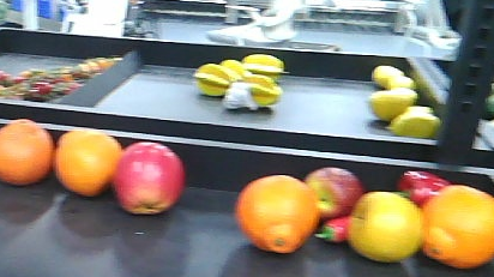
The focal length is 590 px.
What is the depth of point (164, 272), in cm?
67.3
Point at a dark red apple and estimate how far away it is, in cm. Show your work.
Location: (150, 176)
Endpoints: (148, 142), (148, 214)
Apparent span = 214 - 142 = 72 px
Physical span ≈ 9.6 cm
Distance from the camera = focal length * physical span / apparent span = 590 * 9.6 / 72 = 78.7 cm
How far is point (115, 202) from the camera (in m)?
0.850
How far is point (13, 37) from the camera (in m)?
1.778
